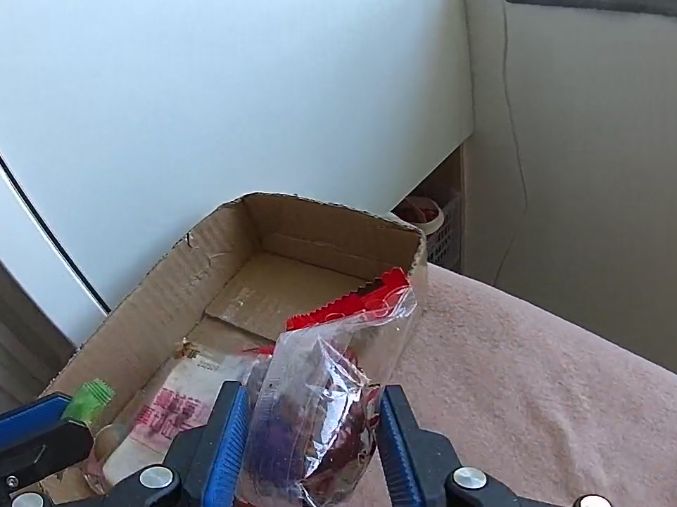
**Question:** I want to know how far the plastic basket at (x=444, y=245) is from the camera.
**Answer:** 830 millimetres.

